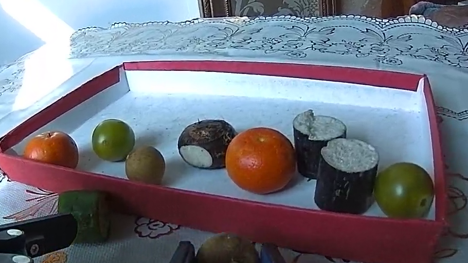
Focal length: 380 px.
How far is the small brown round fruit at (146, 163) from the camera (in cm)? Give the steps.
True size ≈ 2.6 cm
Opposite edges: (126, 160), (165, 167)
Size in the image = √((165 - 126)² + (167 - 160)²) = 40 px
Depth = focal length × true size / size in the image = 380 × 2.6 / 40 = 24.7 cm
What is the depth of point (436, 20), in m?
0.930
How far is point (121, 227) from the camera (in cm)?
22.6
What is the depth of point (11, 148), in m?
0.294
